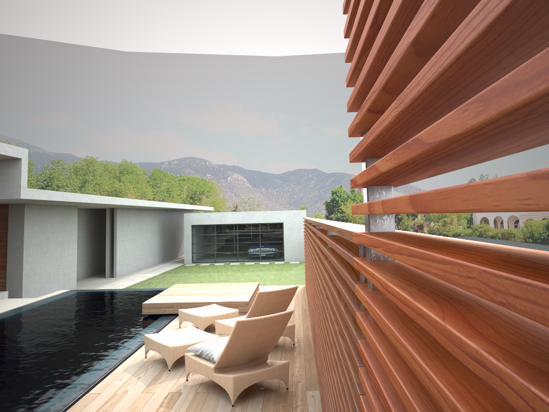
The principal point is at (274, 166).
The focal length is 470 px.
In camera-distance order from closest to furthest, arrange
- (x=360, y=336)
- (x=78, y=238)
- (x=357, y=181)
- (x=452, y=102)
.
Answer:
(x=452, y=102) → (x=357, y=181) → (x=360, y=336) → (x=78, y=238)

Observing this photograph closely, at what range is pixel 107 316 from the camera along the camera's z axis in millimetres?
8964

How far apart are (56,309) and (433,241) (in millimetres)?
10564

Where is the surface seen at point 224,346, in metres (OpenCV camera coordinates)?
(-0.53, 1.93, 5.08)

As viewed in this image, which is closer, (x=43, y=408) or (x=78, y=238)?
(x=43, y=408)

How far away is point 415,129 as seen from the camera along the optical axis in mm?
975

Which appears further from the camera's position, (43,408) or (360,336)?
(43,408)

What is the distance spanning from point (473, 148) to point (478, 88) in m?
0.09

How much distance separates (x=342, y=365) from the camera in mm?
2095

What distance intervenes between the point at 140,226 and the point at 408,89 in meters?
24.0

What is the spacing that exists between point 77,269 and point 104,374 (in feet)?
51.4

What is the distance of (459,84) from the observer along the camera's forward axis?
64 centimetres

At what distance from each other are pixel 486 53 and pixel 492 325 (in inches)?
13.0

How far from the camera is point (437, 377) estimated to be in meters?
0.65

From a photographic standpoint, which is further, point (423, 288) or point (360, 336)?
point (360, 336)

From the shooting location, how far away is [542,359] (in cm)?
45

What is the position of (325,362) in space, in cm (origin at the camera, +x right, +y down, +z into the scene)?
(38, 148, 356)

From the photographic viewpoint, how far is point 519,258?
1.78 ft

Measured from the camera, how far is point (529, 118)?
0.44m

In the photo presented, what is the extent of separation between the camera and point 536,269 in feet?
1.46

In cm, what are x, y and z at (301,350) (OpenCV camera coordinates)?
(36, 247, 636)

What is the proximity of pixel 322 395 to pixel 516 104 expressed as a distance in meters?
4.37

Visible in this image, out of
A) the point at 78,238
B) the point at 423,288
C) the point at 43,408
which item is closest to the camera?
the point at 423,288
